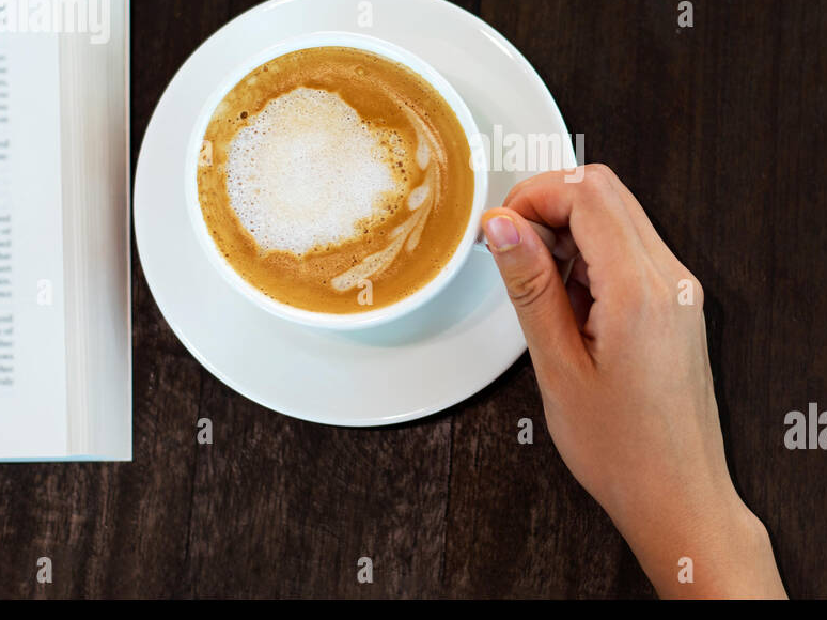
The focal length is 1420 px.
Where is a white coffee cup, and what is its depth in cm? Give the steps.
Location: (314, 314)
Edge pixels: (290, 39), (381, 323)
Apparent size = sqrt((381 - 290)^2 + (323 - 39)^2) = 298 px
True size: about 9.8 cm
Depth = focal length * true size / apparent size = 1420 * 9.8 / 298 = 46.7 cm
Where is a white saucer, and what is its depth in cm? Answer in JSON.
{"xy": [313, 355], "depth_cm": 49.6}
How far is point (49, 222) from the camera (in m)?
0.505
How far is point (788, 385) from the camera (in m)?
0.517
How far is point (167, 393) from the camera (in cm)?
51.5
